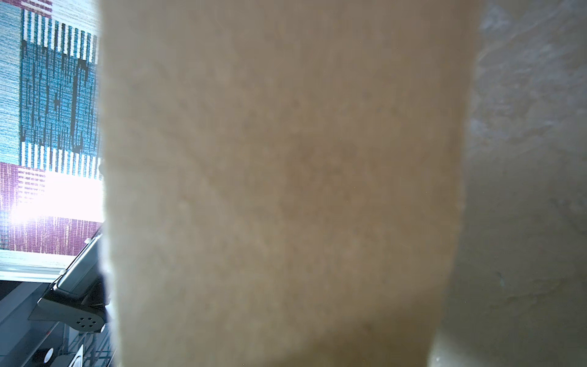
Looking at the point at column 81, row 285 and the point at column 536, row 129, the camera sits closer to the point at column 536, row 129.
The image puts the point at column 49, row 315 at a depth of 16.2 inches.
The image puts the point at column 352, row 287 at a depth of 2.9 inches.
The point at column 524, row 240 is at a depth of 4.4 inches.
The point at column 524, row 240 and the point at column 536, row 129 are 2.3 inches apart.
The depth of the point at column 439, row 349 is 5.5 inches.
